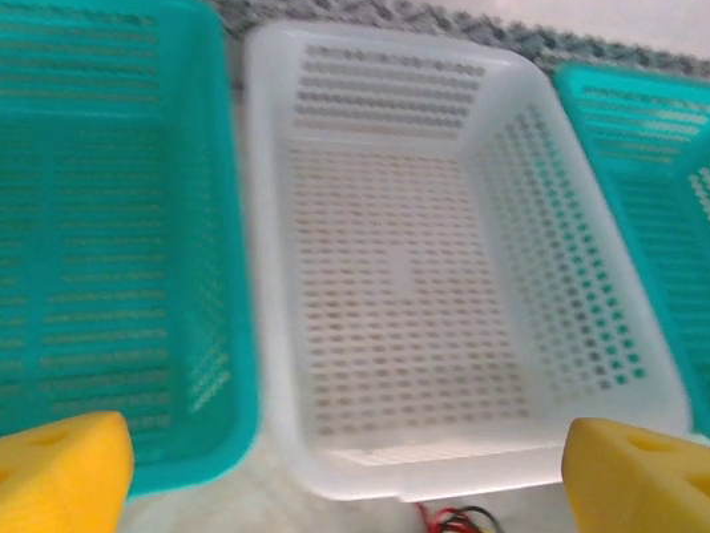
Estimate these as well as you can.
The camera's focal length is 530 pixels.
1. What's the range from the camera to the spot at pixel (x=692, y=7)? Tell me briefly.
Estimated at 51 cm.
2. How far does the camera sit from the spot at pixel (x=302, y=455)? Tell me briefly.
25 cm.
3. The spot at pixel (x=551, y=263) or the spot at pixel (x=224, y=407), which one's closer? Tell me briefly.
The spot at pixel (x=224, y=407), it seems.
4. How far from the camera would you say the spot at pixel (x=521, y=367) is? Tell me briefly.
43 cm, roughly.
